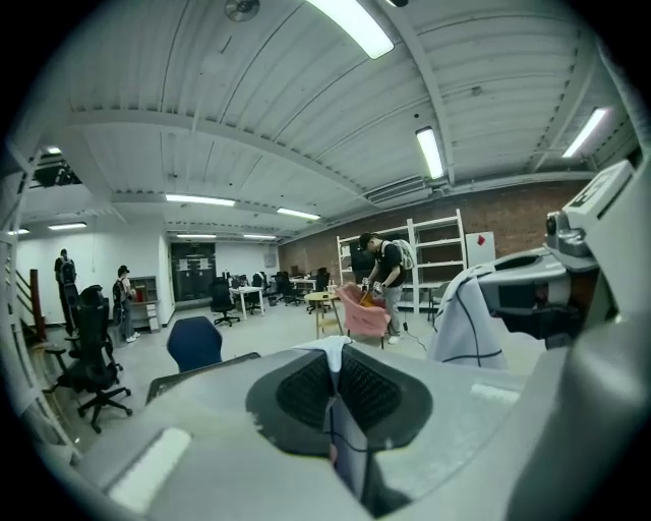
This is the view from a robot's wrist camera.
**Distance, the surface at <337, 225> to the surface at <429, 201>?
A: 2.70 metres
B: 1.19 metres
C: 1.79 metres
D: 0.79 metres**
A

**how far the surface at <392, 188> from the surface at <217, 179>
A: 3.33 metres
B: 5.05 metres**
A

**Is the surface at <319, 165> out past 1 metre from the camera?
A: No
B: Yes**
B

